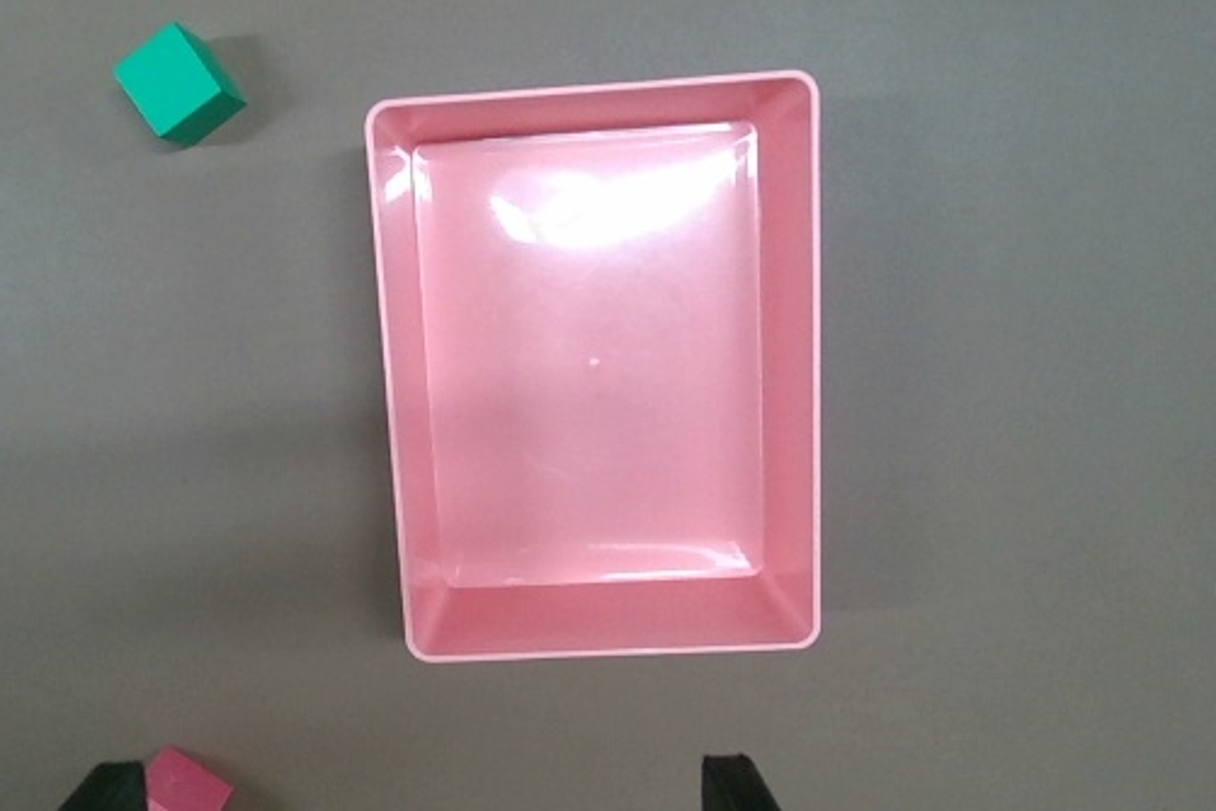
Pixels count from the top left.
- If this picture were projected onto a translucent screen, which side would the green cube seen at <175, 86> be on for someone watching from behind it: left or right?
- right
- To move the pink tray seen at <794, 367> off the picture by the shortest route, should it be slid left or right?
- right
